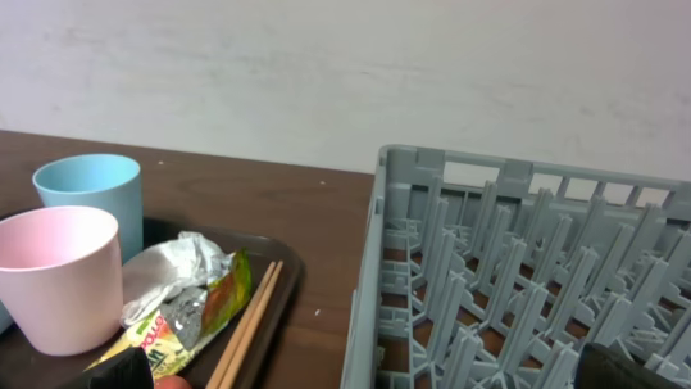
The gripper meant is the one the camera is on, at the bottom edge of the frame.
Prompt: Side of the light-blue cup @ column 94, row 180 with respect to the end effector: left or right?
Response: left

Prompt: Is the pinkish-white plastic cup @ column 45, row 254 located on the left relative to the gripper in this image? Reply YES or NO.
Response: YES

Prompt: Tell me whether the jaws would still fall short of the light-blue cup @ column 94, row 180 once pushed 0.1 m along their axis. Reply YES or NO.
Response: YES

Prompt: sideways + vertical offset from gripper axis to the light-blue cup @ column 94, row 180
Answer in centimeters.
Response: 23.8 cm left / 3.9 cm down

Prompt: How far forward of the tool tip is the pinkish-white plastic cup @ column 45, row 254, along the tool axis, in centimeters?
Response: 18.3 cm

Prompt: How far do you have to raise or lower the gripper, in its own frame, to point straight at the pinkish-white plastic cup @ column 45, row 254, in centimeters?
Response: 6.6 cm down

